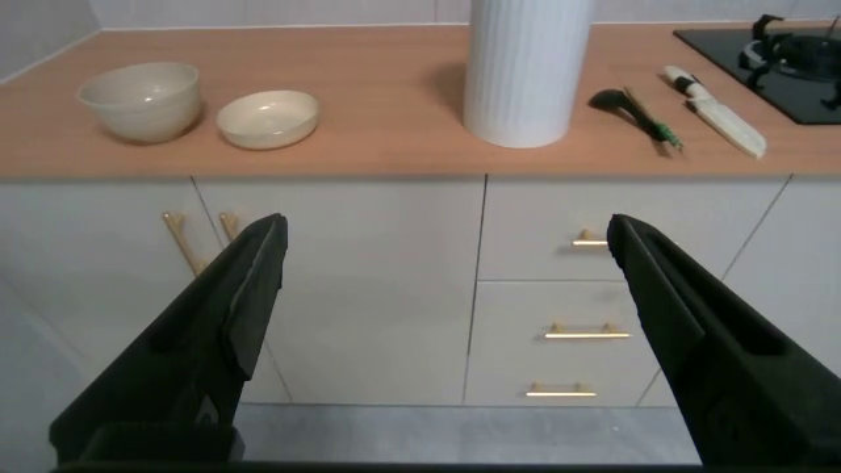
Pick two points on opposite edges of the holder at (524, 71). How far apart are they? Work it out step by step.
True size ~ 12.7 cm
Edge pixels: (467, 67), (580, 76)
Size in pixels = sqrt((580 - 467)**2 + (76 - 67)**2) = 113 px
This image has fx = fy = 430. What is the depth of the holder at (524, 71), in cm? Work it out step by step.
Depth = focal length * true size / size in pixels = 430 * 12.7 / 113 = 48.3 cm
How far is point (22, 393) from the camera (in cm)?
79.2
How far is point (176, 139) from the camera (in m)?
0.551
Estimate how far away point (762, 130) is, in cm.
55.4
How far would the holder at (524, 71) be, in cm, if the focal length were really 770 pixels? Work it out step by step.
Depth = focal length * true size / size in pixels = 770 * 12.7 / 113 = 86.5 cm
